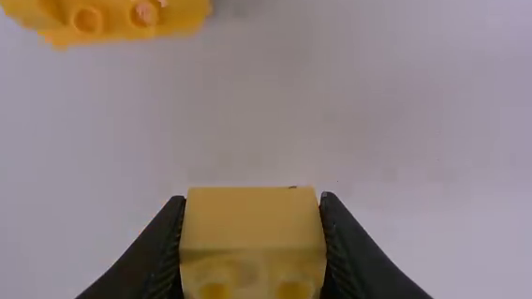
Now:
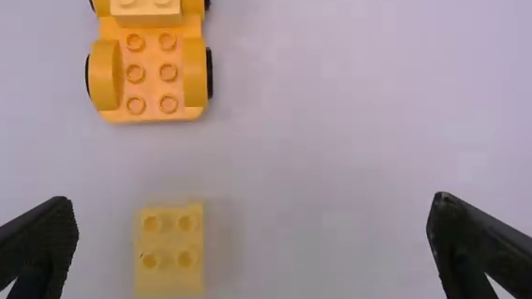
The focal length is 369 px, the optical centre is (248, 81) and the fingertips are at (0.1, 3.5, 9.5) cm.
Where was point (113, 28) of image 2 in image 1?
out of view
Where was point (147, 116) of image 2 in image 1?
[112, 35]
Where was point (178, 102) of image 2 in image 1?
[160, 8]
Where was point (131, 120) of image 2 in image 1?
[89, 40]
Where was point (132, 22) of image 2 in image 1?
out of view
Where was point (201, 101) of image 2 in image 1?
[198, 7]
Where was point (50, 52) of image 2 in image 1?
out of view
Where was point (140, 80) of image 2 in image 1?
out of view
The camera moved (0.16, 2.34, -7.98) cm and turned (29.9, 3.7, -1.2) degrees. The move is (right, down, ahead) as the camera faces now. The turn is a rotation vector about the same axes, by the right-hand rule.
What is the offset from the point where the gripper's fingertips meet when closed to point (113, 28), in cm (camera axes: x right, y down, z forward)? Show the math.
In image 1: out of view, so can't triangulate
Depth: about 18.2 cm
Right of the camera = (x - centre x) * depth / focal length = (113 - 248) * 18.2 / 369 = -6.7 cm
Down from the camera = (y - centre y) * depth / focal length = (28 - 81) * 18.2 / 369 = -2.6 cm
From the fingertips = (right, down, depth) - fingertips = (-6.7, -2.6, 18.2) - (0.1, 3.5, 9.5) = (-6.8, -6.1, 8.7) cm
Would closing now pinch that exact spot? no
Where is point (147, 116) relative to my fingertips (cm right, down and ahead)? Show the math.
In image 1: (112, 35)
Lens distortion: small
Without the rotation = (112, 35) rotated by (-29.9, -3.7, 1.2) degrees = (71, 234)
Disparity in y = 234 - 116 = 118 px
Pixels from centre = 234 - 81 = 153 px
Depth = (focal length * move down - pixels from centre * move ahead) / disparity = (369 * 2.34 - 153 * (-7.98)) / 118 = (863.46 - (-1220.94)) / 118 = 2084.4 / 118 = 17.7 cm
Right of the camera = (x - centre x) * depth / focal length = (147 - 248) * 17.7 / 369 = -4.8 cm
Down from the camera = (y - centre y) * depth / focal length = (116 - 81) * 17.7 / 369 = 1.7 cm
From the fingertips = (right, down, depth) - fingertips = (-4.8, 1.7, 17.7) - (0.1, 3.5, 9.5) = (-4.9, -1.8, 8.2) cm
Would closing now pinch that exact spot? no
